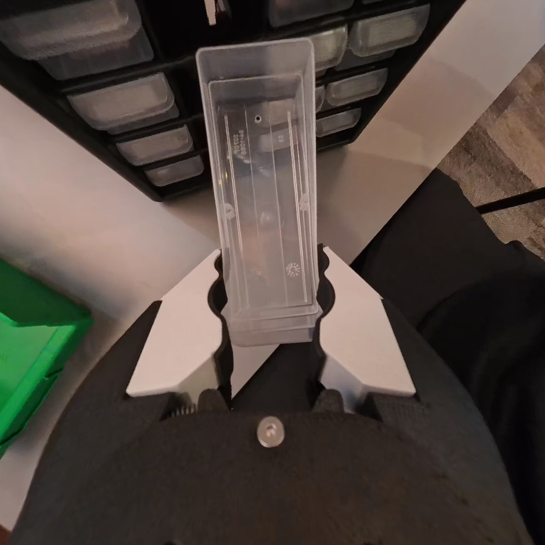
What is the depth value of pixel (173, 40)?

~131 mm.

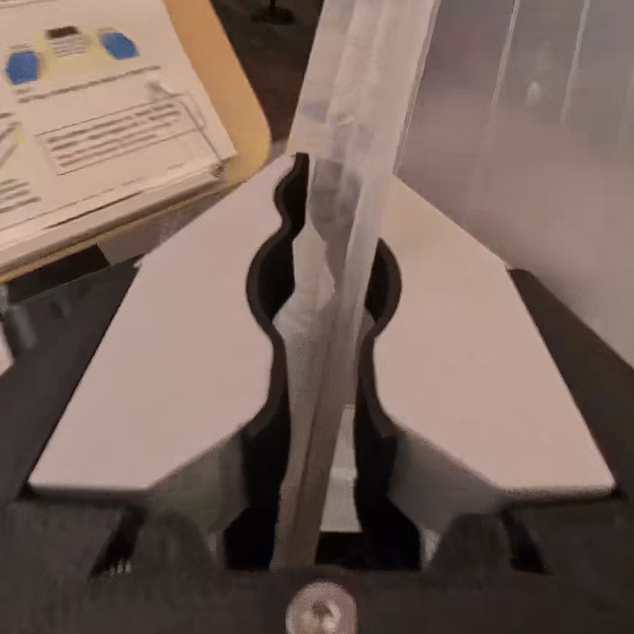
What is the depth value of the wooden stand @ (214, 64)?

~478 mm.

